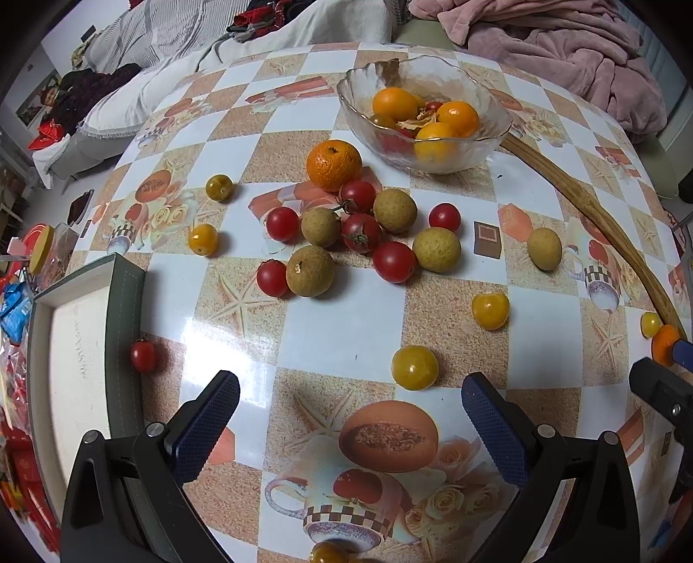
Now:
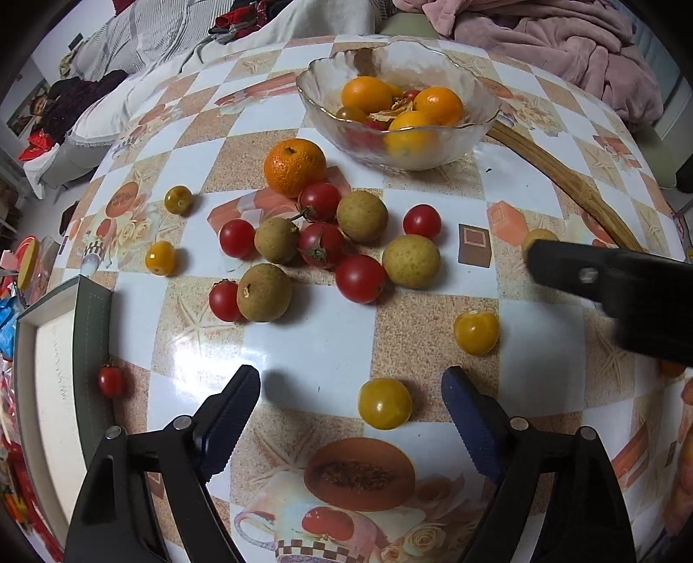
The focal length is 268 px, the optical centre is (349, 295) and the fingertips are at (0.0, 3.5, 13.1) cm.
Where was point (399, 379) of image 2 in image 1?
[427, 348]
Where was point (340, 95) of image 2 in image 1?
[371, 103]
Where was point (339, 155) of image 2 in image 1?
[372, 156]
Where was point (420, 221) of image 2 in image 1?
[443, 217]
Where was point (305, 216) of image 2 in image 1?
[344, 208]
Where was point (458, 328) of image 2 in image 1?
[475, 306]
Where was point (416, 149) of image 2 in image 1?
[440, 156]
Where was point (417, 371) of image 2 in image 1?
[441, 342]
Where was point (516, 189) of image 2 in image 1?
[523, 193]
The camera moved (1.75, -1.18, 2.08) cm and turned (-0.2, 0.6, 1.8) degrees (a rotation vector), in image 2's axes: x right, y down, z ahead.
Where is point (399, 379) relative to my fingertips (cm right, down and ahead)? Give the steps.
Same point in image 1: (427, 348)
Lens distortion: small
Corrected for the turn = (427, 348) rotated by (0.2, -0.6, -1.8) degrees = (426, 344)
Disparity in y = 344 − 379 = -35 px
Pixels from centre = 344 − 295 = 49 px
Depth = (focal length × move down − pixels from centre × move ahead) / disparity = (268 × (-1.18) − 49 × 2.08) / (-35) = (-316.24 − 101.92) / (-35) = -418.16 / (-35) = 11.9 cm
Right of the camera ≈ 2.4 cm
Down from the camera ≈ 3.9 cm
Offset = (right, down, depth) − fingertips = (2.4, 3.9, 11.9) − (0.0, 3.5, 13.1) = (2.4, 0.4, -1.2) cm
Between the fingers? maybe
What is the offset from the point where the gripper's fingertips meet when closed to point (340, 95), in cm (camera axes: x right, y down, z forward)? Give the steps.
Same point in image 1: (371, 103)
Lens distortion: too large to triangulate
Depth ≈ 16.2 cm
Right of the camera ≈ -0.7 cm
Down from the camera ≈ -15.3 cm
Offset = (right, down, depth) − fingertips = (-0.7, -15.3, 16.2) − (0.0, 3.5, 13.1) = (-0.7, -18.8, 3.1) cm
Between the fingers? no
